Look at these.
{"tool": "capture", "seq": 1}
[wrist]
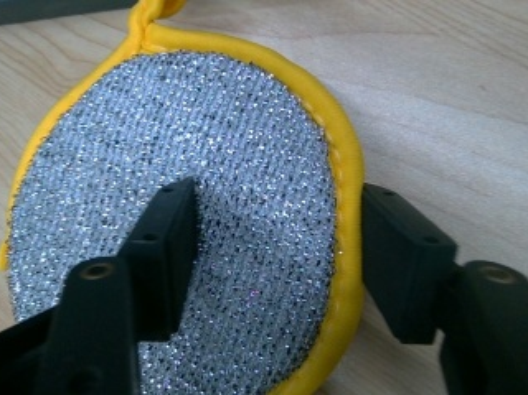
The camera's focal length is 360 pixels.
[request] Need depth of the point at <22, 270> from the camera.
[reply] The camera depth at the point at <22, 270> is 106 mm.
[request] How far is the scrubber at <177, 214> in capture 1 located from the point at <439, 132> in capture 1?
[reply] The straight-line distance between the scrubber at <177, 214> in capture 1 and the point at <439, 132> in capture 1 is 89 mm.
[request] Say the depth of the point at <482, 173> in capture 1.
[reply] The distance between the camera and the point at <482, 173> in capture 1 comes out to 114 mm.
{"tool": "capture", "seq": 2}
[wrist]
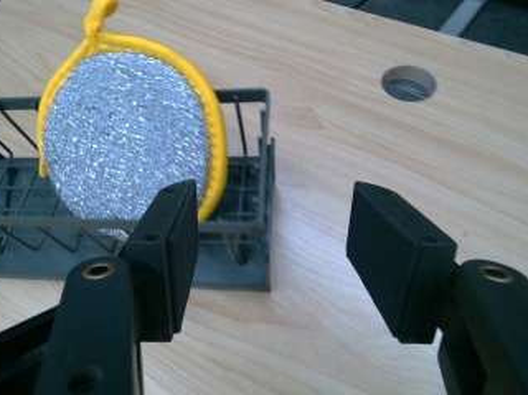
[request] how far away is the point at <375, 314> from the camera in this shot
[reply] The distance between the camera and the point at <375, 314> comes out to 242 mm.
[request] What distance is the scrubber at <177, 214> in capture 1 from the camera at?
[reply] The estimated depth of the scrubber at <177, 214> in capture 1 from the camera is 76 mm.
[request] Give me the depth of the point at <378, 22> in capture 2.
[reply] The estimated depth of the point at <378, 22> in capture 2 from the camera is 396 mm.
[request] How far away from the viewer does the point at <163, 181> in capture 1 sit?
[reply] The camera sees the point at <163, 181> in capture 1 at a depth of 103 mm.
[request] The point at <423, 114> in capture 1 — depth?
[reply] The point at <423, 114> in capture 1 is at a depth of 119 mm.
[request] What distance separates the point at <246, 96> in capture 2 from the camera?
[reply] The estimated depth of the point at <246, 96> in capture 2 from the camera is 213 mm.
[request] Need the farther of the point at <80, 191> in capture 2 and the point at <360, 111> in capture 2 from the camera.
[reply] Of the point at <80, 191> in capture 2 and the point at <360, 111> in capture 2, the more remote from the camera is the point at <360, 111> in capture 2.
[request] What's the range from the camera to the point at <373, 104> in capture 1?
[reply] The camera is separated from the point at <373, 104> in capture 1 by 122 mm.
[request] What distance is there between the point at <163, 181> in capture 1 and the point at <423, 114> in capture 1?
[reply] The vector from the point at <163, 181> in capture 1 to the point at <423, 114> in capture 1 has a length of 86 mm.
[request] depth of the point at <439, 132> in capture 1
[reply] The point at <439, 132> in capture 1 sits 118 mm from the camera.
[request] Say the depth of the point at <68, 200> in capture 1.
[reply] The point at <68, 200> in capture 1 is at a depth of 107 mm.
